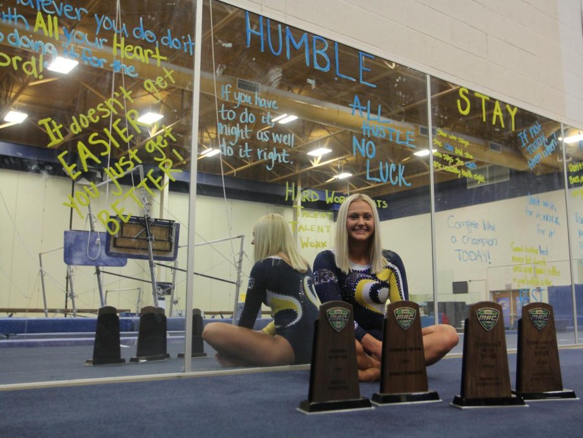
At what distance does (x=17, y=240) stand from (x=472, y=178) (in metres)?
3.33

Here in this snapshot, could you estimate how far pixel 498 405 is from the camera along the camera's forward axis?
1801 mm

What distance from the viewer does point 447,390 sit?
2159 mm

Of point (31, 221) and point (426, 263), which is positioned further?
point (426, 263)

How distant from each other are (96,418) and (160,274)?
1104 millimetres

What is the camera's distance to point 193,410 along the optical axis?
169 cm

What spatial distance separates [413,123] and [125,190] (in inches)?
88.7

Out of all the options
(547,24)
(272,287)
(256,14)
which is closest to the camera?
(272,287)

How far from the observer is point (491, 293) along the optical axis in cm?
423

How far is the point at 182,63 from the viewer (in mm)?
2765

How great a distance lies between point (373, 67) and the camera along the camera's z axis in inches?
145

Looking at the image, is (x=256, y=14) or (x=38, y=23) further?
(x=256, y=14)

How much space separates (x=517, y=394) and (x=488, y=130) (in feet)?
9.90

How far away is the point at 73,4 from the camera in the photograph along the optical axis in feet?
8.11

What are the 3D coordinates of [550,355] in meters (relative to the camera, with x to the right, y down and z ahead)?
(0.96, 0.51, 1.95)

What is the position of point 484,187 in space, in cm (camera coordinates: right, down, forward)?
(158, -26, 427)

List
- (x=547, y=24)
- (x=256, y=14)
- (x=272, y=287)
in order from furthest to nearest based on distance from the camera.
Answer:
(x=547, y=24) → (x=256, y=14) → (x=272, y=287)

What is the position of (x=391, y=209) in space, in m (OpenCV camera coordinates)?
(0.68, -0.06, 3.57)

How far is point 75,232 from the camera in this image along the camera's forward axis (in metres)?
2.33

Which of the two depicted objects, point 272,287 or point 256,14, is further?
point 256,14

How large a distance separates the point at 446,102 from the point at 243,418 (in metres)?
3.28

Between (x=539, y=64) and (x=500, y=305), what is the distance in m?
3.87

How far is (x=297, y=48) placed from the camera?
3.31 metres
